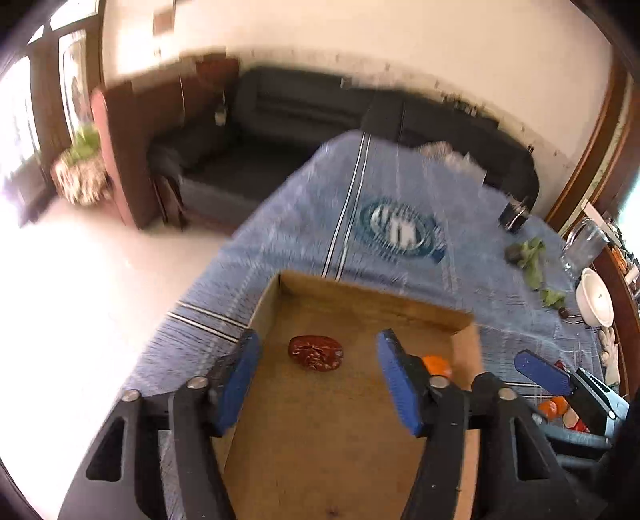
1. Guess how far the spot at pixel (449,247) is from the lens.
Looks like 33 cm.
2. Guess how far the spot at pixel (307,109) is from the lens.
Looks like 111 cm.
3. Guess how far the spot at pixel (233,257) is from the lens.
Looks like 26 cm.
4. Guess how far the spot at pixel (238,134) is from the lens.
Looks like 121 cm.
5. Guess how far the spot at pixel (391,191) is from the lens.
Looks like 40 cm.
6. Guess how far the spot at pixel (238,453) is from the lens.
Looks like 14 cm.
